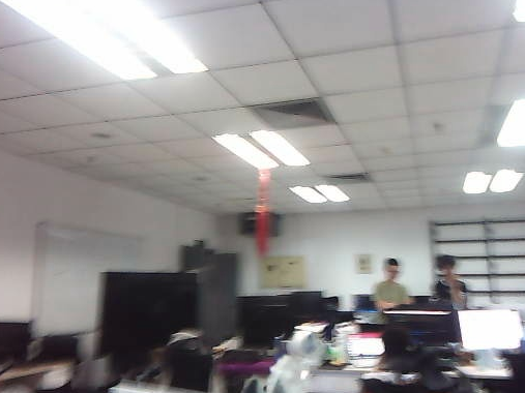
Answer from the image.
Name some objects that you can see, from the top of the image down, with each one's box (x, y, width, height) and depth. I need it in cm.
- fluorescent ceiling light: [251, 130, 59, 37]; 433.4 cm
- fluorescent ceiling light: [213, 133, 66, 37]; 441.4 cm
- whiteboard: [33, 222, 110, 113]; 526.5 cm
- small picture frame: [355, 254, 17, 20]; 736.5 cm
- beige electrical panel: [261, 256, 46, 33]; 765.8 cm
- black computer monitor: [100, 272, 98, 83]; 458.4 cm
- black computer monitor: [384, 305, 77, 40]; 418.3 cm
- white computer monitor: [458, 309, 65, 42]; 399.1 cm

